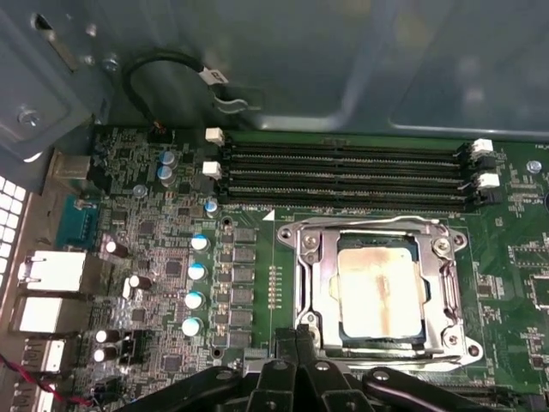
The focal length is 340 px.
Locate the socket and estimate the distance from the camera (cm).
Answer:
(378, 292), 16.6 cm

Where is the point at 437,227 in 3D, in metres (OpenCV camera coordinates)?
(0.088, 0.010, 0.182)

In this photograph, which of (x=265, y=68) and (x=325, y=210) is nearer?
(x=265, y=68)

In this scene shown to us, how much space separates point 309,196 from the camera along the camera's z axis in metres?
0.19

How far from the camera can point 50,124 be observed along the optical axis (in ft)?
0.44

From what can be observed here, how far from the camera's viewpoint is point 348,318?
163 millimetres

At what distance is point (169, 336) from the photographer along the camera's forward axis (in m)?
0.17

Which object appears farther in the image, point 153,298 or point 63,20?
point 153,298

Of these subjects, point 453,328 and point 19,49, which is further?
point 453,328

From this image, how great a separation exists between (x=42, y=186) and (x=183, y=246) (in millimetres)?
71

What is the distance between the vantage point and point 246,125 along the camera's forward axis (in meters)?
0.20

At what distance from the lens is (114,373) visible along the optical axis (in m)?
0.16

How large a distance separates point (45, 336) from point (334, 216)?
149mm

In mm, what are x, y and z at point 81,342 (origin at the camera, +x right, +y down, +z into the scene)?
(-92, 64, 162)

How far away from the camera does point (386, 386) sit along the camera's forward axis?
3.97 inches

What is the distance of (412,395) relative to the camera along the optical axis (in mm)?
98

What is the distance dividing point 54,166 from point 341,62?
0.14 meters

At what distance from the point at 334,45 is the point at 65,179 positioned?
14.0 centimetres
